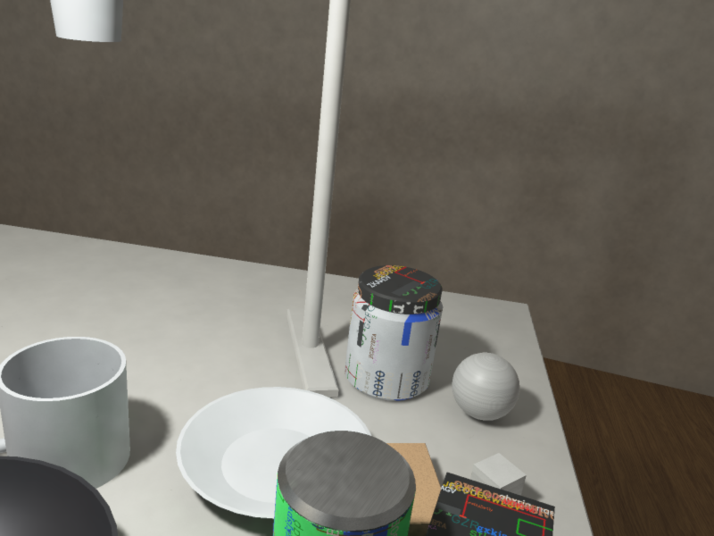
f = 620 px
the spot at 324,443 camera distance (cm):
34.6
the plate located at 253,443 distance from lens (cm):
49.9
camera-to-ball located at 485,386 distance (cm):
53.5
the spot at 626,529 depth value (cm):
175.7
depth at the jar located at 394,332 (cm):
54.5
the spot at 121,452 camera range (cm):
45.7
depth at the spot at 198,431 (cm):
48.4
